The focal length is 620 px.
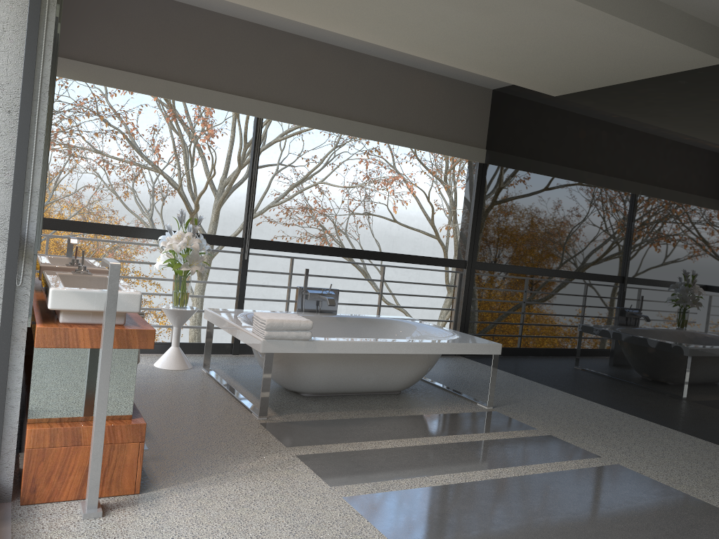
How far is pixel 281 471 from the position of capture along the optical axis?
3074 mm

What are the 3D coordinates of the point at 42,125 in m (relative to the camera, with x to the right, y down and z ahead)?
(-1.22, -0.53, 2.39)

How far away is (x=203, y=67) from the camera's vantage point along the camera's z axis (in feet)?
17.6

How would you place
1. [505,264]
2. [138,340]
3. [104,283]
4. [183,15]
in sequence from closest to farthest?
[138,340] < [104,283] < [183,15] < [505,264]

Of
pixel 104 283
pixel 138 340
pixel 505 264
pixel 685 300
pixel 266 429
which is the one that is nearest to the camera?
pixel 138 340

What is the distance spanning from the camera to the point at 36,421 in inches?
98.0

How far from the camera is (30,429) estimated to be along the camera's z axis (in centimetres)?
242

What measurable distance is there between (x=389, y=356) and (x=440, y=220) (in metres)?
4.52

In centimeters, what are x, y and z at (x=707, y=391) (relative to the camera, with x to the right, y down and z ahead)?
(255, 94, 455)

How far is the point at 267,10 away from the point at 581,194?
3182mm

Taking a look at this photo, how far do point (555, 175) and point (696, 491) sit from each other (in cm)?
333

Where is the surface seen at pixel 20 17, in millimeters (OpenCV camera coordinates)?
(-1267, -921, 2329)

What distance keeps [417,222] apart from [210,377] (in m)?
4.46

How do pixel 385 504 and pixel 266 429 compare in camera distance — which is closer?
pixel 385 504

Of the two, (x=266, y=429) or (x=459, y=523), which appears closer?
(x=459, y=523)

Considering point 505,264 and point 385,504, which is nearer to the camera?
point 385,504

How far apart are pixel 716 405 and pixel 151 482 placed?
390 cm

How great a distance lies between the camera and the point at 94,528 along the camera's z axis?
2323 millimetres

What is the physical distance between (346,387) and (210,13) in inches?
133

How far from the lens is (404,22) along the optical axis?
14.9 feet

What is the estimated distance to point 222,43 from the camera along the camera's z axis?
5428 millimetres

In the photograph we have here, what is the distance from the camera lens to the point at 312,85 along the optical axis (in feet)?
19.3

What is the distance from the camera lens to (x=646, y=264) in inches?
200
